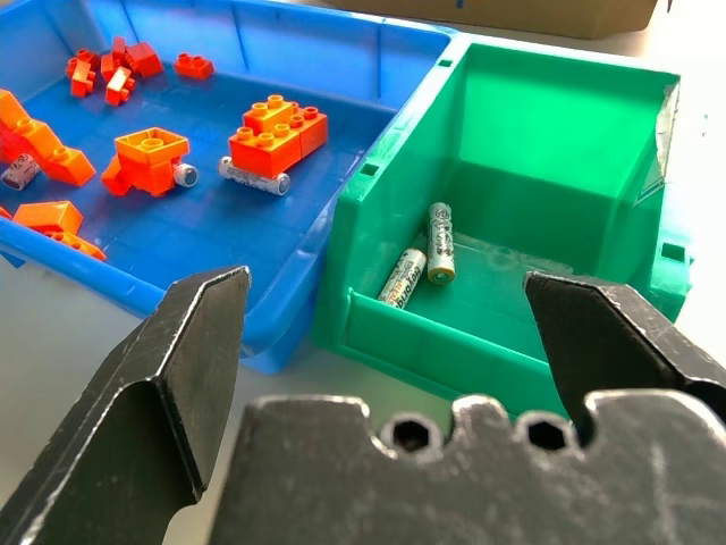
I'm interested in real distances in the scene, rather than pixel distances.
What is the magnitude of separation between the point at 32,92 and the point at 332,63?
279 mm

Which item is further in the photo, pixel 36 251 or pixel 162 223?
pixel 162 223

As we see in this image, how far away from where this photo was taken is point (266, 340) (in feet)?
0.544

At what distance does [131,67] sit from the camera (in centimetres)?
40.4

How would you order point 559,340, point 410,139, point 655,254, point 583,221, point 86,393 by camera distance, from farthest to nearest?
point 583,221 > point 410,139 > point 655,254 > point 559,340 > point 86,393

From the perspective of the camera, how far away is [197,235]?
0.272 m

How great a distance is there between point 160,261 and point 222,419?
204 mm

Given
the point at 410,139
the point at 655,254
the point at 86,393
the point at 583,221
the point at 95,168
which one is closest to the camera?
the point at 86,393

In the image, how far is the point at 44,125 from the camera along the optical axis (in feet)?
0.965

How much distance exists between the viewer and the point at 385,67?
30.8 centimetres

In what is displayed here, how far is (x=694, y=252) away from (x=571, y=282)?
0.113m

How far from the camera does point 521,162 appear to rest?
0.279 m

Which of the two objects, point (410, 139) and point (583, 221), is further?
point (583, 221)

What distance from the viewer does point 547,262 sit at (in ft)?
0.832

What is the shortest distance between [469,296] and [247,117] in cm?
18.1

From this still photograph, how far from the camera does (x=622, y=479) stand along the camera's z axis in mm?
43

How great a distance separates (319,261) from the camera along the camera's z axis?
0.187 metres

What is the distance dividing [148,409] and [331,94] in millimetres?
321

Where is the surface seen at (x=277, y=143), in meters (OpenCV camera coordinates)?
(-0.051, -0.080, 0.284)

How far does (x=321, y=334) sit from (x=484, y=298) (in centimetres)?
9.3

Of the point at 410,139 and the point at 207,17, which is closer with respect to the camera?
the point at 410,139

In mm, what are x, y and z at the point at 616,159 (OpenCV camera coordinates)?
(148, -63, 253)

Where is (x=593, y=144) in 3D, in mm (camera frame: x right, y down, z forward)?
(135, -71, 253)
